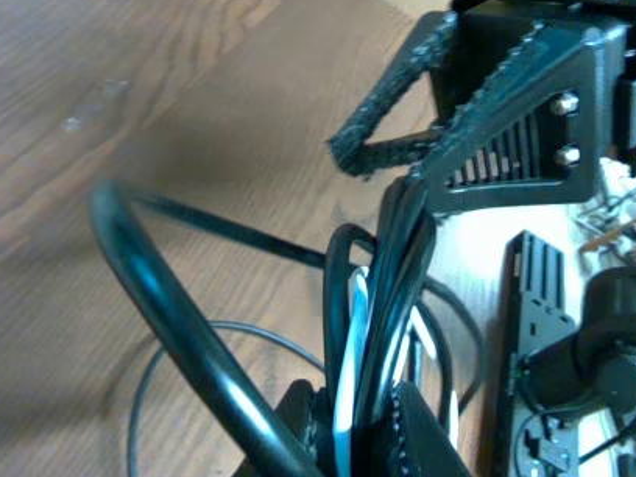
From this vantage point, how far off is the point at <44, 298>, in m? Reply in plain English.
0.339 metres from the camera.
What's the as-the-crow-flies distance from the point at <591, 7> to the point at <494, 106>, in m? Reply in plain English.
Just about 0.062 metres.
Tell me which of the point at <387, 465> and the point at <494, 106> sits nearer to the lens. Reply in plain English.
It's the point at <387, 465>.
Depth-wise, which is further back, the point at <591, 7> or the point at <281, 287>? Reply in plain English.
I'd go with the point at <281, 287>.
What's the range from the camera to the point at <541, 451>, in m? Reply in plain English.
The point at <541, 451> sits about 0.386 metres away.
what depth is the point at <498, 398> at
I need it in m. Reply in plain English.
Around 0.433 metres.
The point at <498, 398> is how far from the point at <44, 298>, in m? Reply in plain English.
The distance is about 0.361 metres.
